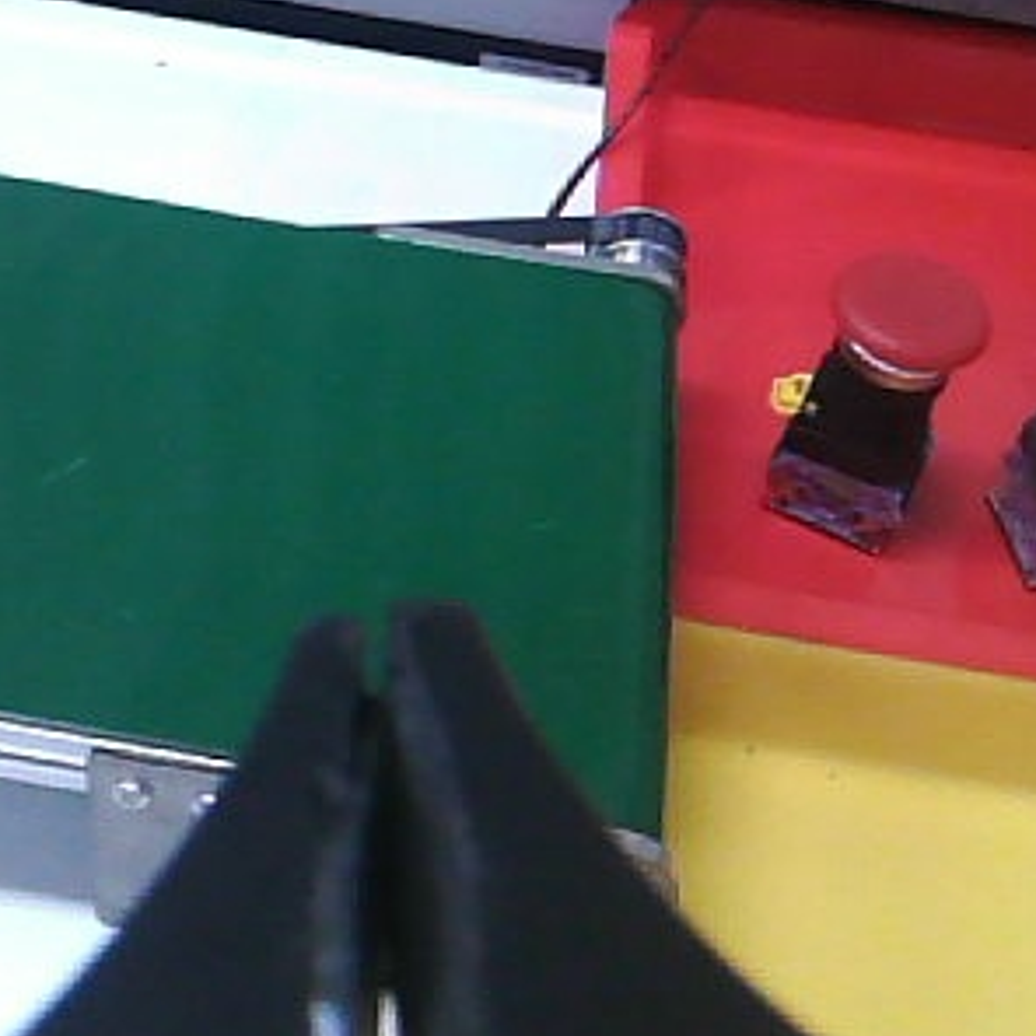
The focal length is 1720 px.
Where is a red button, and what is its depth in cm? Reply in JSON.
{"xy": [911, 309], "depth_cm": 41.7}
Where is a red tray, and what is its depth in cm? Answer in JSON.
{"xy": [817, 134], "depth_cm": 58.2}
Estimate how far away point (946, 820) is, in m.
0.41
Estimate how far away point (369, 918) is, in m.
0.08
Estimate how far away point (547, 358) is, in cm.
40.8
